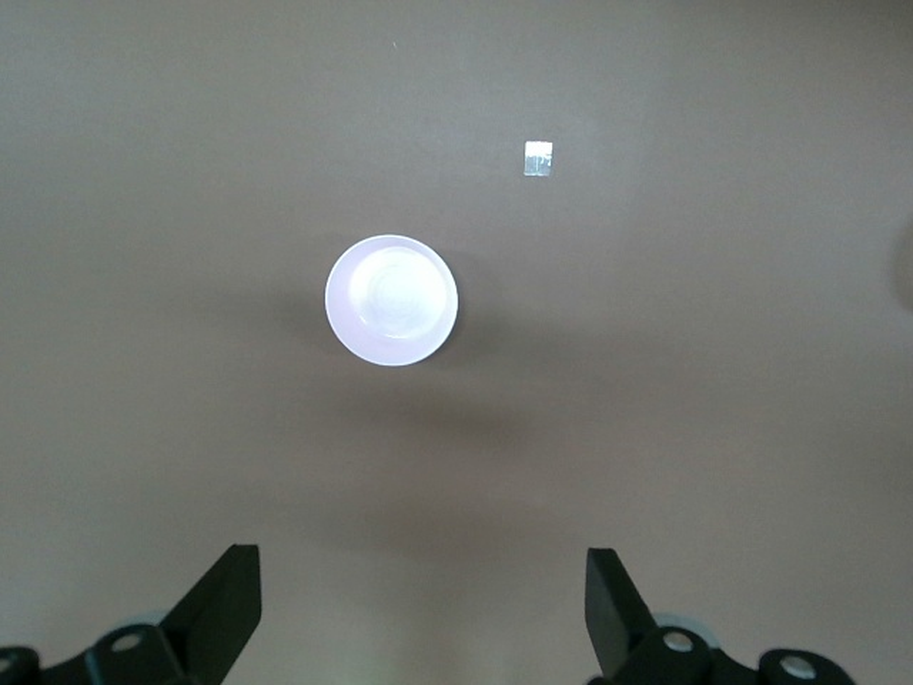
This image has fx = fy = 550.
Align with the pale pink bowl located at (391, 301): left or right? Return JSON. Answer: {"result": "left"}
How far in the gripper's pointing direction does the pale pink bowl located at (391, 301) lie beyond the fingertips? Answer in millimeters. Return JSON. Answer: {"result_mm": 384}
